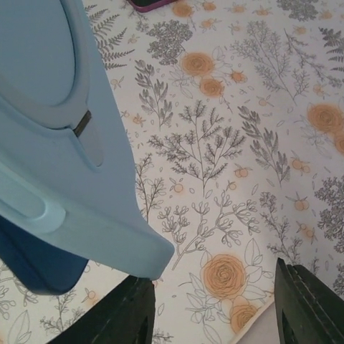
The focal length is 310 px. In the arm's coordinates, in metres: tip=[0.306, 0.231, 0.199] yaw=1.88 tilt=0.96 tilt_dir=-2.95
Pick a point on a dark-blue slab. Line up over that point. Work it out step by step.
Dark-blue slab: pixel (18, 251)
Where the gripper would land: (190, 322)
Error right in the image ≈ -0.054 m
Error up in the image ≈ 0.004 m
Image right, in the arm's axes = (cos(yaw), sin(yaw)) = (cos(1.88), sin(1.88)) = (-0.304, 0.953)
Image up, in the arm's axes = (-sin(yaw), cos(yaw)) = (-0.953, -0.304)
Move = error right · image right + error up · image up = -0.054 · (-0.304, 0.953) + 0.004 · (-0.953, -0.304) = (0.013, -0.053) m
New position = tip + move = (0.306, 0.231) + (0.013, -0.053) = (0.319, 0.178) m
Distance to move = √(0.013² + (-0.053)²) = 0.055 m
Already lined up (within 0.02 m)? 0.055 ≥ 0.02, so no
